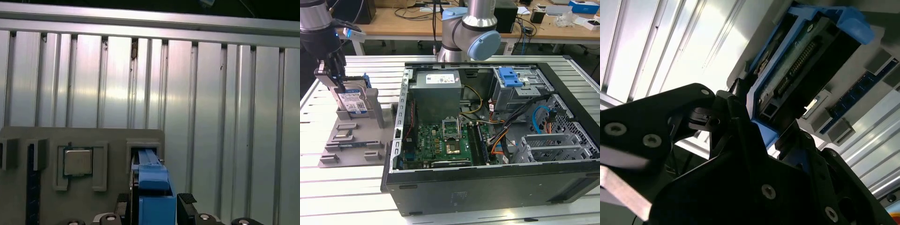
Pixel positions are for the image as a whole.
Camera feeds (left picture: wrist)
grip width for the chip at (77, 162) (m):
0.032
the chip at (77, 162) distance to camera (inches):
10.2
